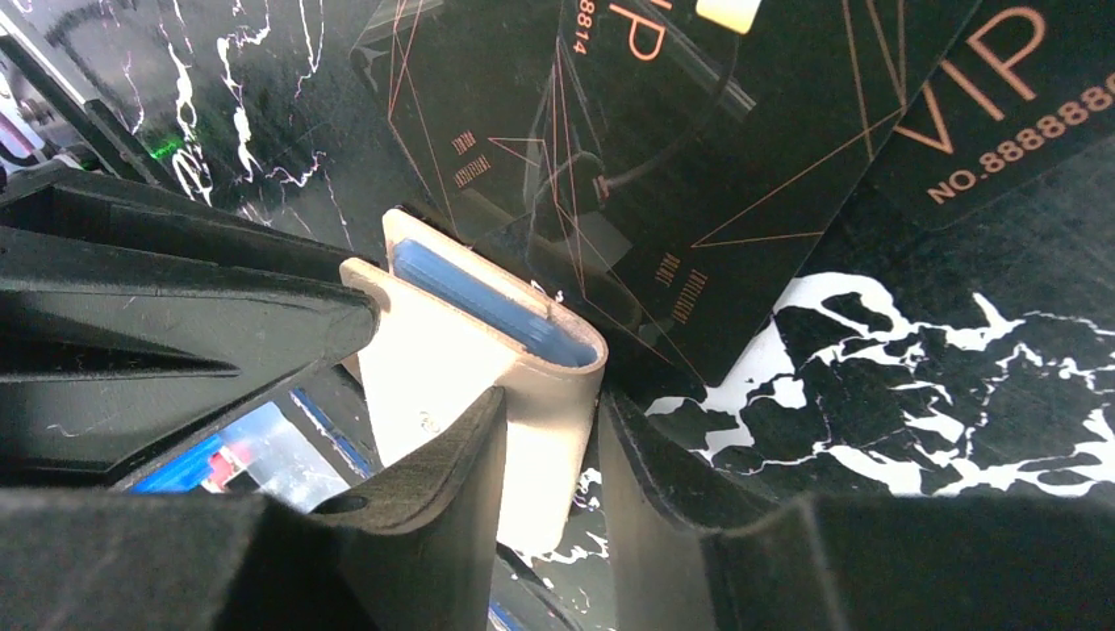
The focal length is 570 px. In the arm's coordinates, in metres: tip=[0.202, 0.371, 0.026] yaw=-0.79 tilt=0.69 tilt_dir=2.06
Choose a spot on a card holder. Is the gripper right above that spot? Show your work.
Card holder: pixel (474, 334)
Where the gripper would land: (551, 394)
Gap right in the image ≈ -0.018 m
Gap up in the image ≈ 0.017 m
Image right, in the arm's axes = (cos(yaw), sin(yaw)) = (cos(-0.79), sin(-0.79)) = (0.704, -0.710)
Image up, in the arm's axes = (-sin(yaw), cos(yaw)) = (0.710, 0.704)
Move = gap right × image right + gap up × image up = -0.018 × (0.704, -0.710) + 0.017 × (0.710, 0.704) = (-0.001, 0.025) m
Goal = tip + move = (0.202, 0.371) + (-0.001, 0.025) = (0.201, 0.396) m
Distance to move = √((-0.001)² + 0.025²) = 0.025 m
Lined up (within 0.02 m)? 0.025 ≥ 0.02, so no
